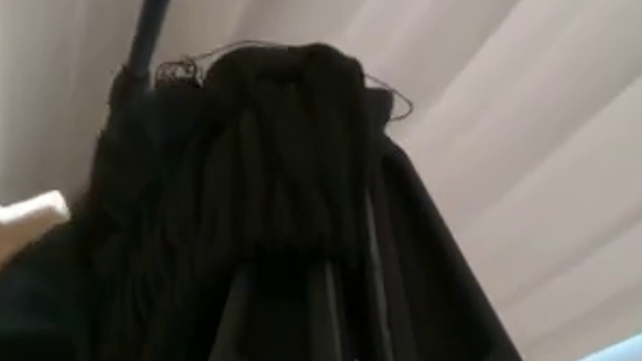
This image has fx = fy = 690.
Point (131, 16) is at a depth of 93.4 cm.
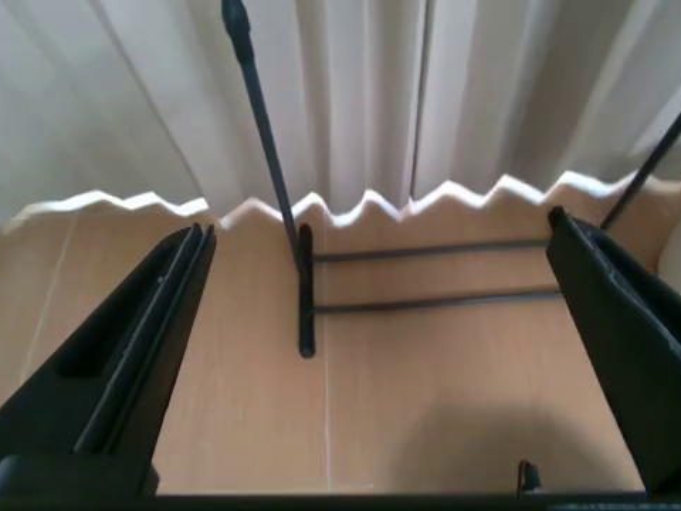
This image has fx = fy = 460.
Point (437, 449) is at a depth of 110.5 cm.
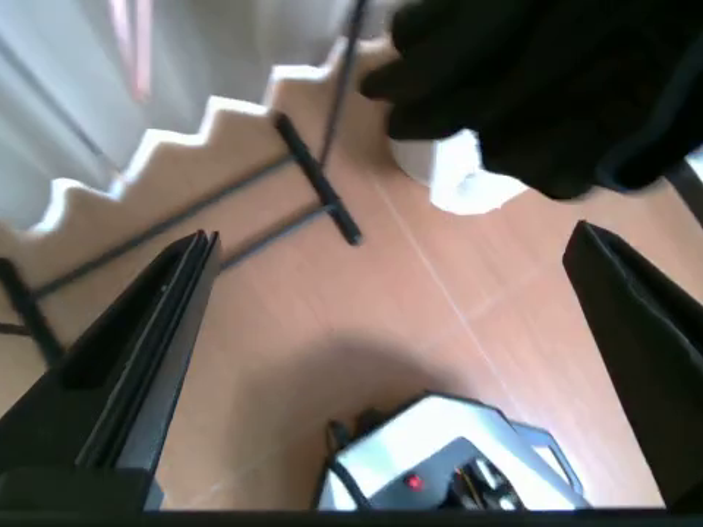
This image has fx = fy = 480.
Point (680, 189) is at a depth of 144.1 cm.
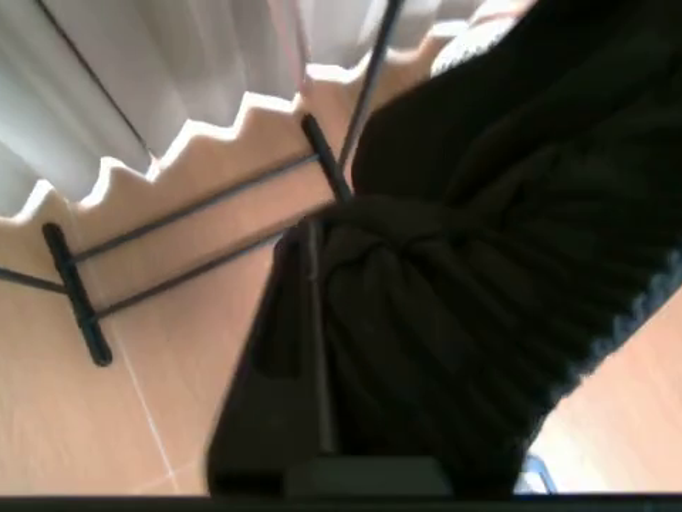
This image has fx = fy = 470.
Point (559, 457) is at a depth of 124.4 cm.
